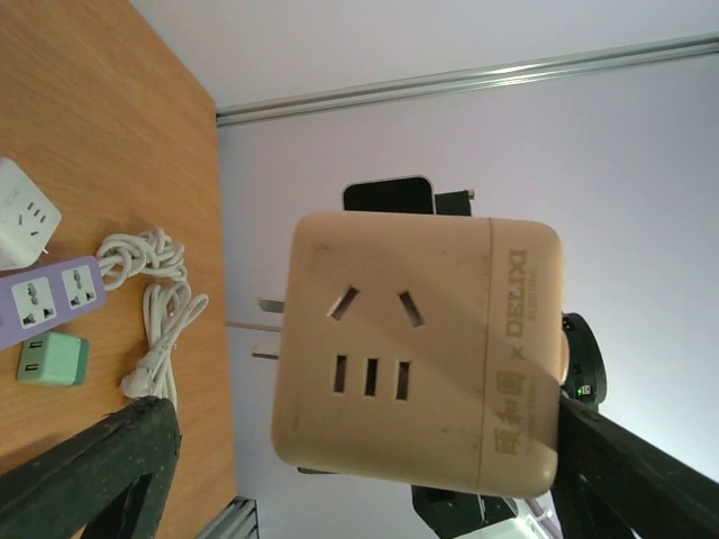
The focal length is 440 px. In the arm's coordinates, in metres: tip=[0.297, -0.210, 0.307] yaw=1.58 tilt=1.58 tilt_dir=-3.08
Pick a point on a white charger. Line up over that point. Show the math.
White charger: at (28, 213)
Where the gripper would land: left of the picture
Gap right in the picture ≈ -0.022 m, ignoring height (the point only appears right of the landing spot because of the viewpoint)
Gap up in the picture ≈ 0.216 m
Picture right, in the arm's axes = (cos(yaw), sin(yaw)) = (cos(1.58), sin(1.58)) = (-0.009, 1.000)
Picture up, in the arm's axes = (-sin(yaw), cos(yaw)) = (-1.000, -0.009)
Move = gap right · picture right + gap up · picture up = -0.022 · (-0.009, 1.000) + 0.216 · (-1.000, -0.009) = (-0.216, -0.024) m
New position = tip + move = (0.297, -0.210) + (-0.216, -0.024) = (0.081, -0.234) m
Distance to move = √((-0.216)² + (-0.024)²) = 0.217 m
Lined up before the move (within 0.02 m)? 0.217 ≥ 0.02, so no
